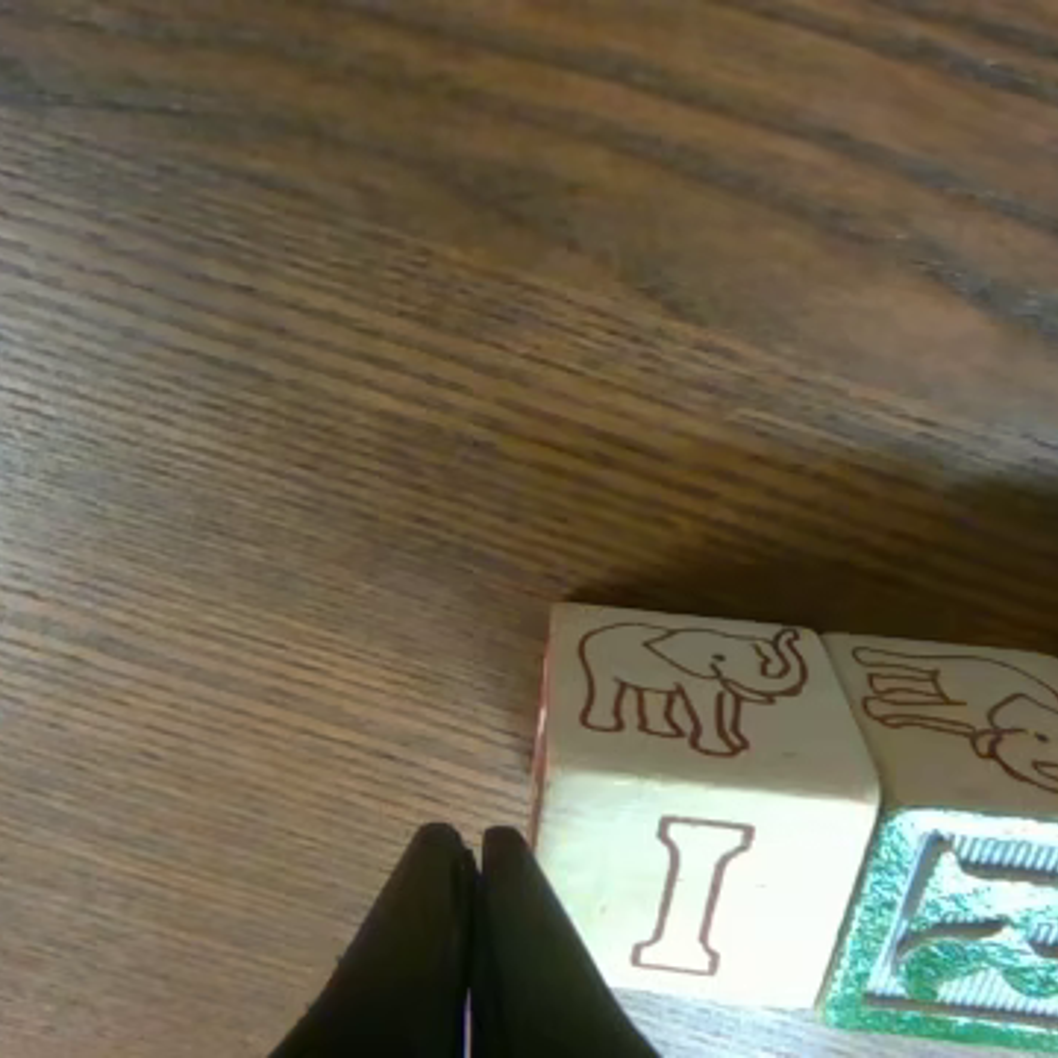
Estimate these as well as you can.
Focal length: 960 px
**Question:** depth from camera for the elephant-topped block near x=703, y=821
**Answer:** 8.6 centimetres.

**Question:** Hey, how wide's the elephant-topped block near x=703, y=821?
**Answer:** 3.0 centimetres.

